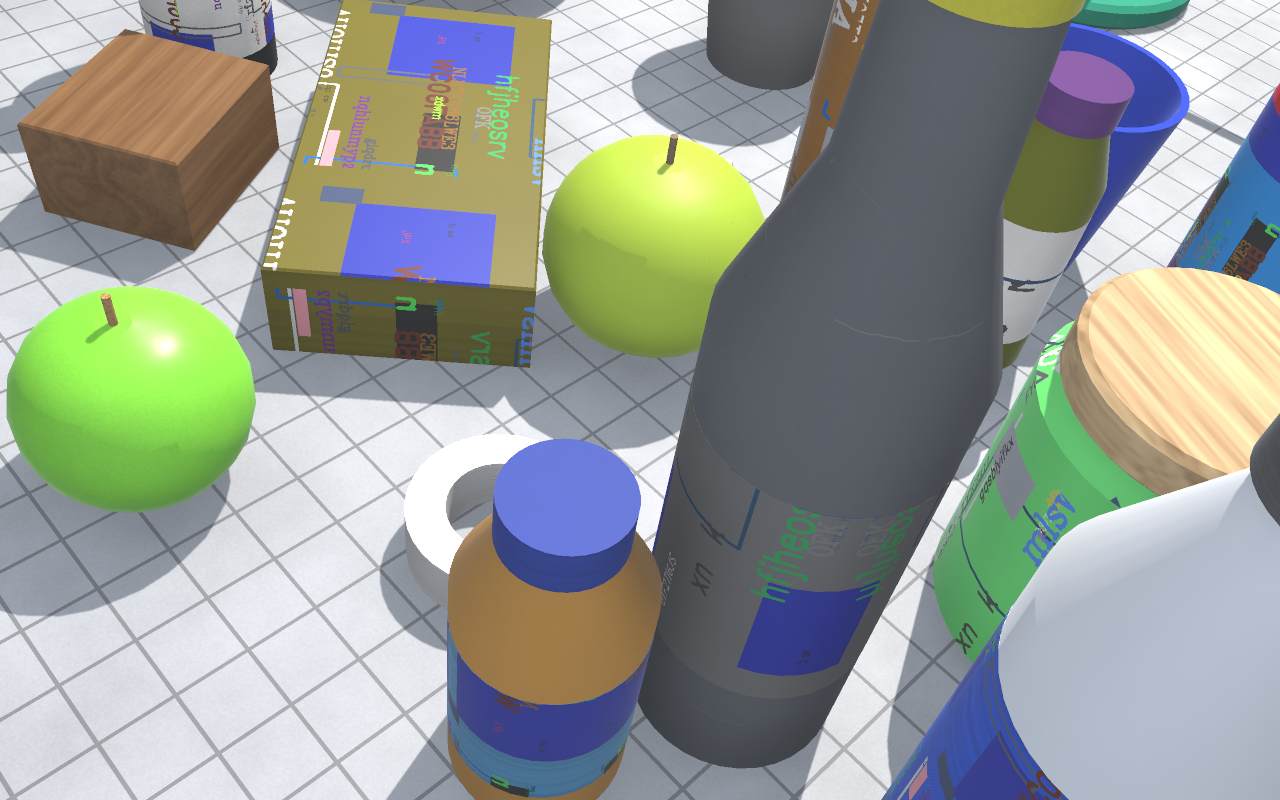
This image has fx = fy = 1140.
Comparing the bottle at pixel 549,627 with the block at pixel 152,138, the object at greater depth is the block.
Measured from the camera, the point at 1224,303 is 11.7 inches away.
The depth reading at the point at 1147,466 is 10.4 inches.
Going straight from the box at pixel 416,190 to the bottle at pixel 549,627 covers 8.4 inches.
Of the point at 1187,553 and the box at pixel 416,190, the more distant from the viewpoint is the box at pixel 416,190.
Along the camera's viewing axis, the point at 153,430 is 12.0 inches out.
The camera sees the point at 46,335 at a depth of 12.2 inches.
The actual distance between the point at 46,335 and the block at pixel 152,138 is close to 4.6 inches.
